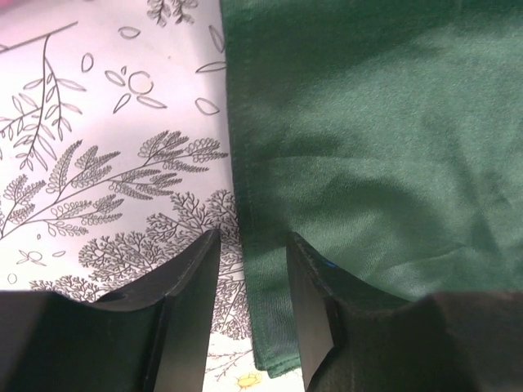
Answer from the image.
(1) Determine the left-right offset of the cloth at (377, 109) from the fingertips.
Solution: Maybe 49 mm to the right.
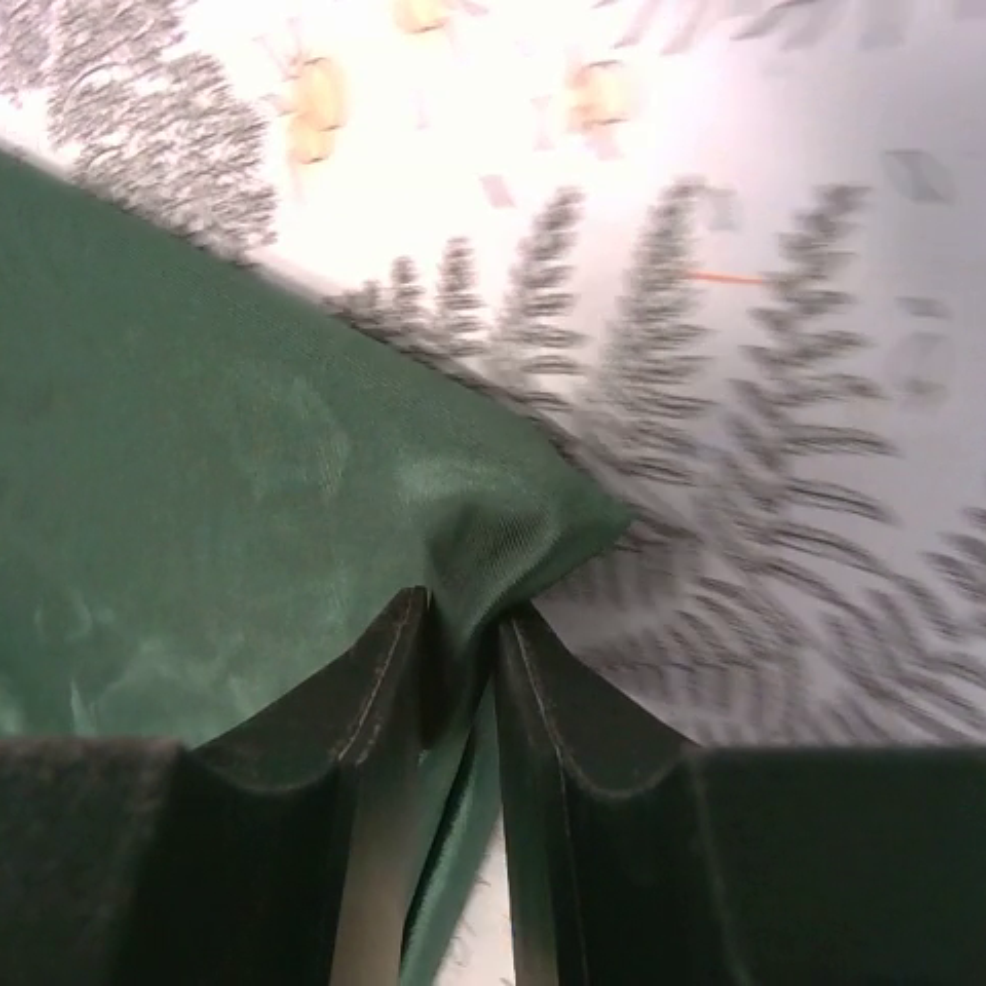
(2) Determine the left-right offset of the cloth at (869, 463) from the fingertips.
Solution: Maybe 55 mm to the right.
